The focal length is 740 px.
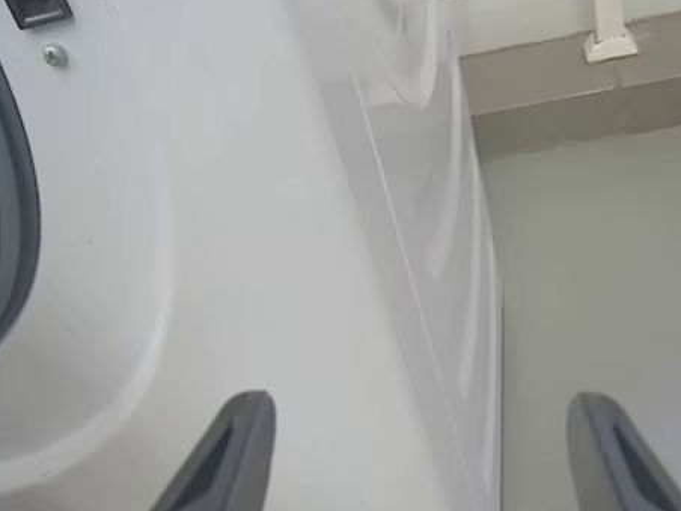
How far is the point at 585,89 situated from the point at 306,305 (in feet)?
2.261

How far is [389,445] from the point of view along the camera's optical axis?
0.330 meters

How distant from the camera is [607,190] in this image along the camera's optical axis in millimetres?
810

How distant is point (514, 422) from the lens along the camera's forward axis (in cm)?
59.6

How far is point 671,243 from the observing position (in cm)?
71.0

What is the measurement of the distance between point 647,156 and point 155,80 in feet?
2.382

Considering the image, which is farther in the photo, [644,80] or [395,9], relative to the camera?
[644,80]

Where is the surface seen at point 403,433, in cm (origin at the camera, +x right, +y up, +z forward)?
(2.9, -7.9, 32.4)

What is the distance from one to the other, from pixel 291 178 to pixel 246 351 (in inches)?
3.43

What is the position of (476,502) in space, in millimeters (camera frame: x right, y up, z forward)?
(81, -145, 424)

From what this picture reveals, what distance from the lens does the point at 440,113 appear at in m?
0.463

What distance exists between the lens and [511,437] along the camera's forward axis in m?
0.584

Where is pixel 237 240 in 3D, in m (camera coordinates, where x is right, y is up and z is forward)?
(-0.037, 0.006, 0.278)

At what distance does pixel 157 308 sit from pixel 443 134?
0.233 m

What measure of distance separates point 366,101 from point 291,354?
0.350ft

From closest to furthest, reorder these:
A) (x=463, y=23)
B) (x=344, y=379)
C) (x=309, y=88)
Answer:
(x=309, y=88)
(x=344, y=379)
(x=463, y=23)

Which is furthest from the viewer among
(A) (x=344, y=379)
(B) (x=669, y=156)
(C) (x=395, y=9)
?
(B) (x=669, y=156)

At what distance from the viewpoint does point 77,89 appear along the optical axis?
10.83 inches

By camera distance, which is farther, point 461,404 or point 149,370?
point 461,404

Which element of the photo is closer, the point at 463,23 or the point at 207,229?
the point at 207,229

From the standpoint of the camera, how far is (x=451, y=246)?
441 millimetres

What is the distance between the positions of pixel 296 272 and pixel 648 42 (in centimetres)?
81.1

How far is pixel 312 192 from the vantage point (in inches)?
10.23
